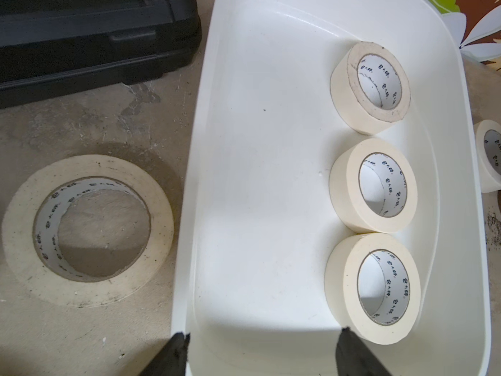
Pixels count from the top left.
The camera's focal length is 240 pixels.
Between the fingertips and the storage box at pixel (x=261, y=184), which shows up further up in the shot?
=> The storage box at pixel (x=261, y=184).
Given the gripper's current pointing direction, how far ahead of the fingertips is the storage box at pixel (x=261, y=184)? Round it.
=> Approx. 21 cm.
